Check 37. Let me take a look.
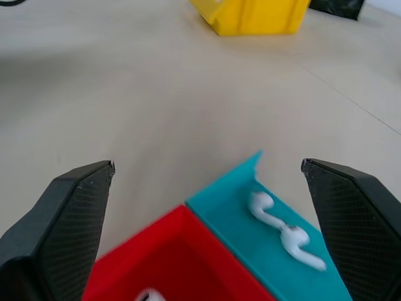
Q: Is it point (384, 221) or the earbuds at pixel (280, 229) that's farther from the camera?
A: earbuds at pixel (280, 229)
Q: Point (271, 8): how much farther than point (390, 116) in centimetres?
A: 10.0
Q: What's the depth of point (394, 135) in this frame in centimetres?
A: 28.7
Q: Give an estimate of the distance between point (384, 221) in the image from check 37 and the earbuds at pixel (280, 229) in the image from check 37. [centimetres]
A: 12.4
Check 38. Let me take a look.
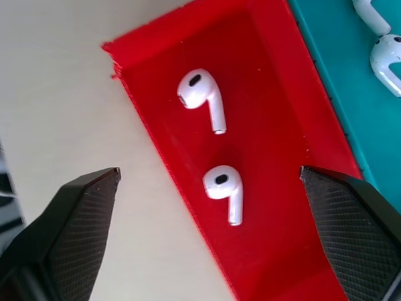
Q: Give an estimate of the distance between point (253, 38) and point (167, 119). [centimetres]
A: 6.7
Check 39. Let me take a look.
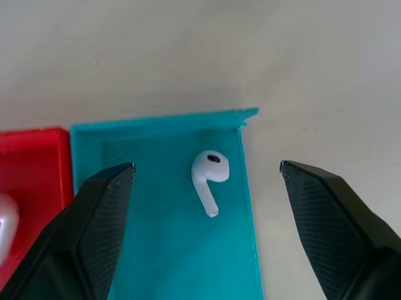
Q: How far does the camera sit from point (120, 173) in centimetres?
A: 8.5
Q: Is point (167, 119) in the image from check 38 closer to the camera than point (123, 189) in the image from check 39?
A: No
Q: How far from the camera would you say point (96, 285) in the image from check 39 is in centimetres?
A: 6.4
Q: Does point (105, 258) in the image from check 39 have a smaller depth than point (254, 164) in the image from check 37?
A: Yes
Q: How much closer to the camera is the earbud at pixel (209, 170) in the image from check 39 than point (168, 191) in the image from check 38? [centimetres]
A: 3.6
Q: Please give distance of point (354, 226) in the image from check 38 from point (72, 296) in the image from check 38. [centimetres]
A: 7.4
